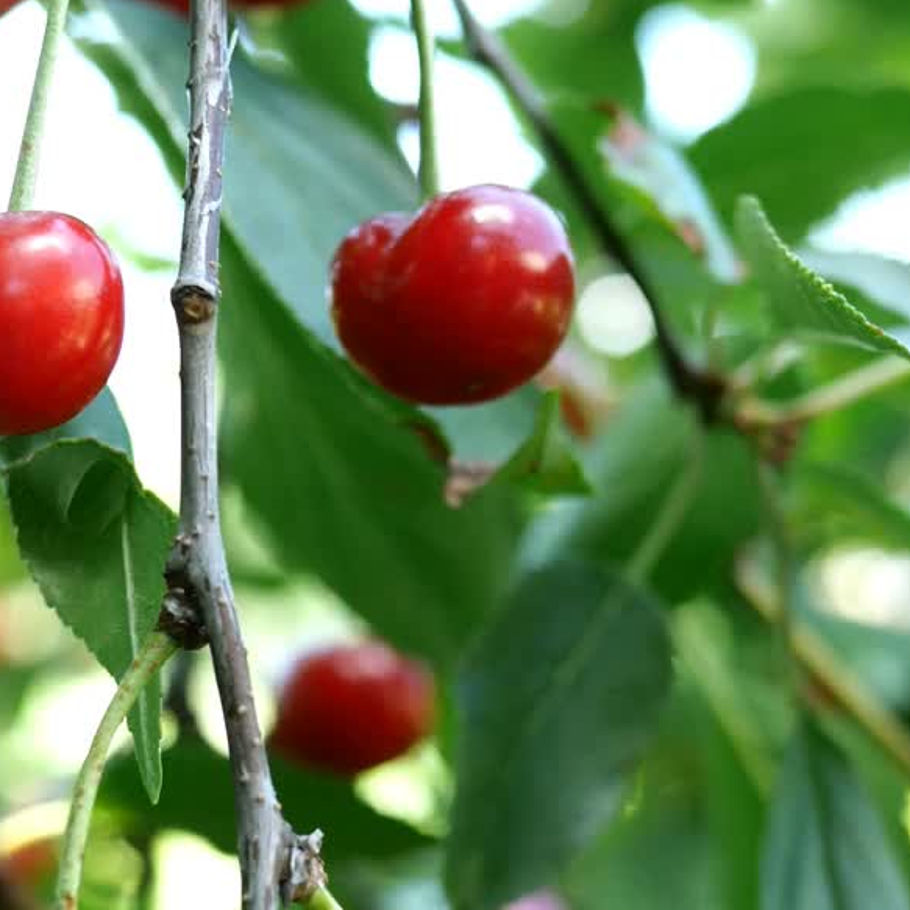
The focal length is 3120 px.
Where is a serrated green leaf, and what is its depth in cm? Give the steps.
Position in the image: (99, 561)
Edge pixels: (63, 440), (158, 796)
Span in pixels = sqrt((158 - 63)^2 + (796 - 440)^2) = 368 px
Actual span ≈ 2.6 cm
Depth = focal length * actual span / span in pixels = 3120 * 2.6 / 368 = 22.0 cm
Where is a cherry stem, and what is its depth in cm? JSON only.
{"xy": [67, 895], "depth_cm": 18.9}
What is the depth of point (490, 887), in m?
0.32
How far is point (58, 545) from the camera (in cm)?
22.3
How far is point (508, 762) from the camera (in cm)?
32.8
